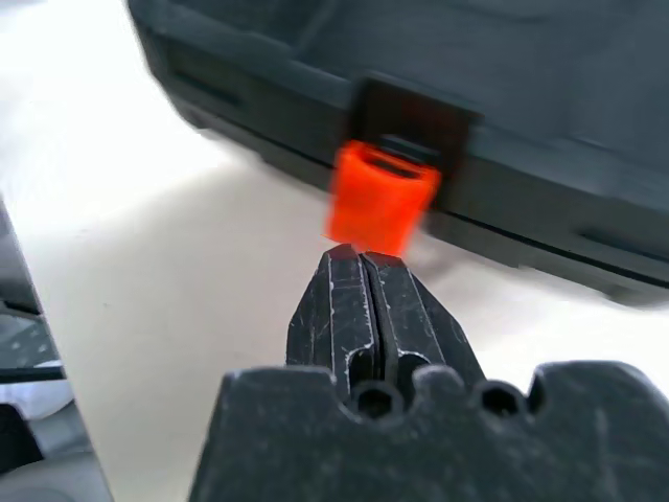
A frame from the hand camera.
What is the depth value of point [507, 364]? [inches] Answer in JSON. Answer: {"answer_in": 5.1}
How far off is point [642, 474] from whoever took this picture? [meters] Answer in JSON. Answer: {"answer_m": 0.043}
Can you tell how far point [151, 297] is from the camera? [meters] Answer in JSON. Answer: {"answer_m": 0.153}
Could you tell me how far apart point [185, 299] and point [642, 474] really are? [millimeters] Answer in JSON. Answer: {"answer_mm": 138}
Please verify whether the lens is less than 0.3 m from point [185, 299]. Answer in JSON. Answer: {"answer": true}
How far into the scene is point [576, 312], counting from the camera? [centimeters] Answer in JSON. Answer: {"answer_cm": 13.5}
